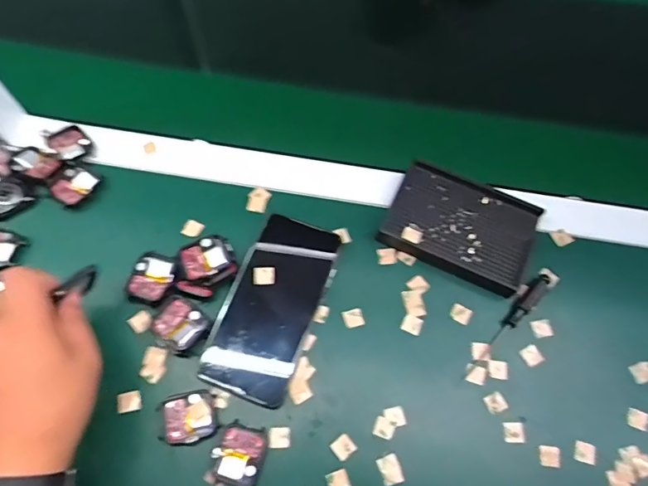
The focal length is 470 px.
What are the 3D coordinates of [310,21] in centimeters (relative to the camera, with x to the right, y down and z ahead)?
(-2.7, -44.5, 94.2)

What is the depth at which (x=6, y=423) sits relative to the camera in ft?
0.958

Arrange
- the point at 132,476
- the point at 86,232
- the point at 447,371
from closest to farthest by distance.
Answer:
the point at 132,476, the point at 447,371, the point at 86,232

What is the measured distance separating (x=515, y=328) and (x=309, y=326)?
0.185 metres

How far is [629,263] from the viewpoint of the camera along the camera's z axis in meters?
0.453

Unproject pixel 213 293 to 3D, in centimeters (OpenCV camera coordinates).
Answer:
(-9.9, 4.5, 42.1)

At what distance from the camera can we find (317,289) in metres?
0.425

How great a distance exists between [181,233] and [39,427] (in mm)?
202

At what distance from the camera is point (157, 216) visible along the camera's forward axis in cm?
45.8

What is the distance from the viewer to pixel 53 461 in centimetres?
30.0

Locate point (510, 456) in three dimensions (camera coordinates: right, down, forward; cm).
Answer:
(15.4, 17.6, 38.8)

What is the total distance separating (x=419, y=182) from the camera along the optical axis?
0.458 metres

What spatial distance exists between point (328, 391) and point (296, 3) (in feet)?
2.630

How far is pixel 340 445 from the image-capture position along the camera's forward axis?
15.12 inches

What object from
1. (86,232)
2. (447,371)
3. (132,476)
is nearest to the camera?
(132,476)

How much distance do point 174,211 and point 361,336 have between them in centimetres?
21.7

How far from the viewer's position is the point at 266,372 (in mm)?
393

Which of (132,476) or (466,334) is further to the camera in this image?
(466,334)

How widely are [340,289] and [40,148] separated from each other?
1.070 feet

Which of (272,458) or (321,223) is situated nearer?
(272,458)

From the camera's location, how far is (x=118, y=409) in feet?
1.264

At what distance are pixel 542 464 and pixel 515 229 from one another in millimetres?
205
